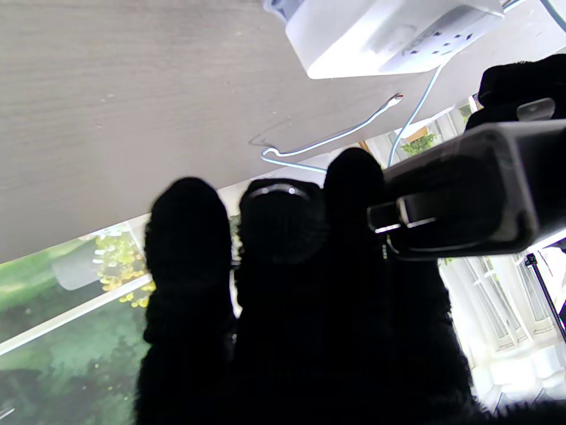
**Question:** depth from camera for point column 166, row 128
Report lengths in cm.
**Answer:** about 19.7 centimeters

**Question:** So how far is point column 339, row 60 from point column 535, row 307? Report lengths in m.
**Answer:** about 1.259 meters

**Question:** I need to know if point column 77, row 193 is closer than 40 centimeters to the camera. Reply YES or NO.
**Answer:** YES

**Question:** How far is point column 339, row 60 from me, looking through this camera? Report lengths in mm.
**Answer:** about 121 millimeters

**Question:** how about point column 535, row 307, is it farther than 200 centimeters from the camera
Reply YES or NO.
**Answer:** NO

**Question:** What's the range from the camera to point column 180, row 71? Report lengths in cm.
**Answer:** about 14.2 centimeters

